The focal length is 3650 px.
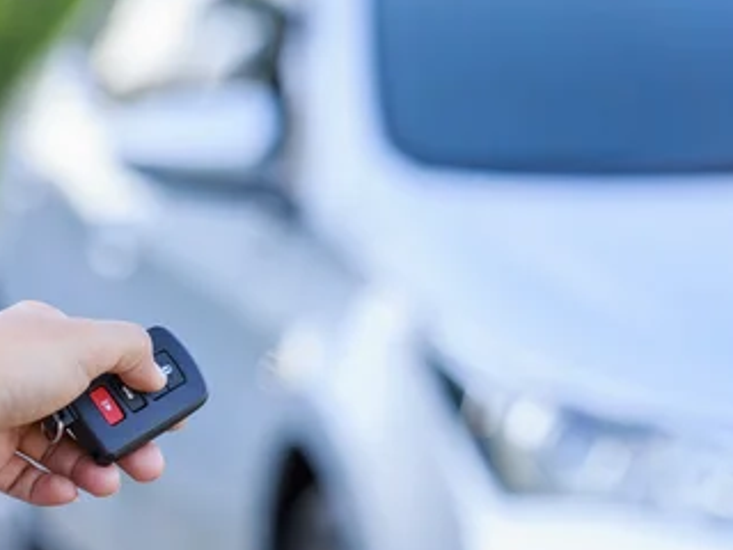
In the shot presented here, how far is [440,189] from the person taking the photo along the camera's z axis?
5644 mm

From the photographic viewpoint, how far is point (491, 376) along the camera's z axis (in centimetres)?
492

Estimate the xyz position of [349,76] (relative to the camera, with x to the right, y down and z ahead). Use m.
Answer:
(-0.03, -0.33, 6.08)

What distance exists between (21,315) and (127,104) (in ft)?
15.4

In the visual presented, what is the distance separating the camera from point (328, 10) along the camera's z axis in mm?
6328

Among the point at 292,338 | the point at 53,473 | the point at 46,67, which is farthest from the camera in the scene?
the point at 46,67

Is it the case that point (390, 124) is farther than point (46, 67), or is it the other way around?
point (46, 67)

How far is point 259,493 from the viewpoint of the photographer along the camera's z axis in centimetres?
576

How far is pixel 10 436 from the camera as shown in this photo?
2882 mm

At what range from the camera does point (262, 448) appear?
18.8 ft

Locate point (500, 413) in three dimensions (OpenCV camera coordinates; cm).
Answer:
(18, 19, 488)

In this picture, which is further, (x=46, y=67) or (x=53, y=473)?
(x=46, y=67)

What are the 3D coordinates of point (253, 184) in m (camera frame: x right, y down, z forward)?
(-0.19, -0.15, 6.06)

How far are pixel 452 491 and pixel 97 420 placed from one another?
2109 mm

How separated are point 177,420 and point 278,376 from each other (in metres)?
2.83

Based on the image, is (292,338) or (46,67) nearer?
(292,338)

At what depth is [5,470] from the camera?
116 inches

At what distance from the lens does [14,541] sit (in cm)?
801

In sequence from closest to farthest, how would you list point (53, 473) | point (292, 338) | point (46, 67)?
point (53, 473)
point (292, 338)
point (46, 67)

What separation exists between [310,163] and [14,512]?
2.24m

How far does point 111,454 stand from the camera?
280 centimetres

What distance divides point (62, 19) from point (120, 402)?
26.3m

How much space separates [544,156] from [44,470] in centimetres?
302
